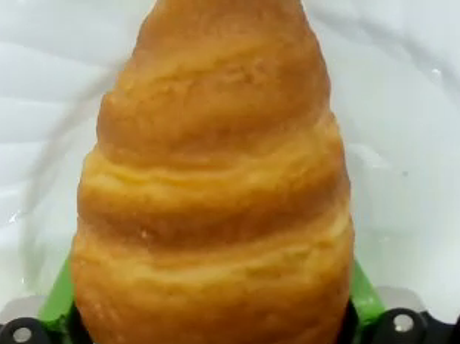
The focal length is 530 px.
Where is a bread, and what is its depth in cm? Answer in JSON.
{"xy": [215, 253], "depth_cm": 10.1}
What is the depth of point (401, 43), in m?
0.12
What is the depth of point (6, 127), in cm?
13.3
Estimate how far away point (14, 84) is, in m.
0.13
